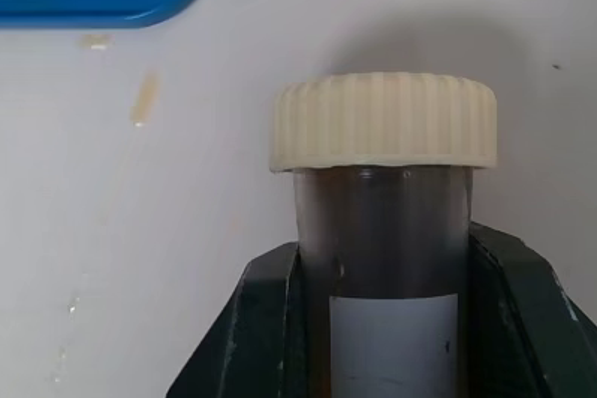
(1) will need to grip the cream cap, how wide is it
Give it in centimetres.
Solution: Roughly 1.2 cm.
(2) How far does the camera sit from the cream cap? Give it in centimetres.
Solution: 7.6 cm, roughly.
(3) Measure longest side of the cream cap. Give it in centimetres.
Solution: It measures roughly 3.2 cm.
